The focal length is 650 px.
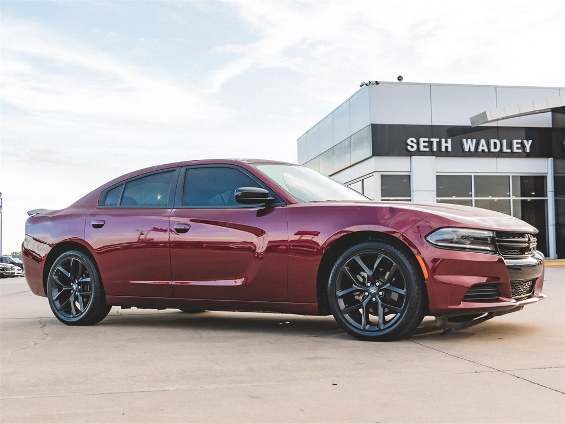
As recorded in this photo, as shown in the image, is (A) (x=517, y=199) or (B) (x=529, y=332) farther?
(A) (x=517, y=199)

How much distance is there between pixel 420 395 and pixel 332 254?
200 centimetres

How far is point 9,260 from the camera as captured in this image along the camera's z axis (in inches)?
1632

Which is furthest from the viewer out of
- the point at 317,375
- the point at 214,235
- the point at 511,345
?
the point at 214,235

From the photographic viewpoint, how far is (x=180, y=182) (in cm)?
604

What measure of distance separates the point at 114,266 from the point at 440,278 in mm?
3073

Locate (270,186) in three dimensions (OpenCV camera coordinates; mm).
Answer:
(-98, -214, 5496)

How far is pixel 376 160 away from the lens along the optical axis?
24.3 meters

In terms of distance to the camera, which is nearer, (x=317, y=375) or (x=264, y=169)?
(x=317, y=375)

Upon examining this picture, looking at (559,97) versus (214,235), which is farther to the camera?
(559,97)

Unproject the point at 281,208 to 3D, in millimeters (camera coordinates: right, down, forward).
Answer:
(-9, -31, 5297)

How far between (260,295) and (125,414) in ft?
7.91

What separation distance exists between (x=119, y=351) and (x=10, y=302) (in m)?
6.04

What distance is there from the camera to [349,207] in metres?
5.03

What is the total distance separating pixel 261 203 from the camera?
537 cm

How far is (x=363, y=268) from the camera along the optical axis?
4.86m

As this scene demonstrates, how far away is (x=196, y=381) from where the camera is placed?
11.8 feet

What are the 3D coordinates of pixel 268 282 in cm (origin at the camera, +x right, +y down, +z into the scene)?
(-11, 56, 523)

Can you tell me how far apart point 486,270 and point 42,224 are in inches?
176

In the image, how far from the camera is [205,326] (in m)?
6.07

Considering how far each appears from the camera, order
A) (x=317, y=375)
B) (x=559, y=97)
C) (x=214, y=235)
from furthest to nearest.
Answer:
(x=559, y=97)
(x=214, y=235)
(x=317, y=375)

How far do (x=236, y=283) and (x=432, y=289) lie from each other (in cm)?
162

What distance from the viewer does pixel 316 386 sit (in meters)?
3.42
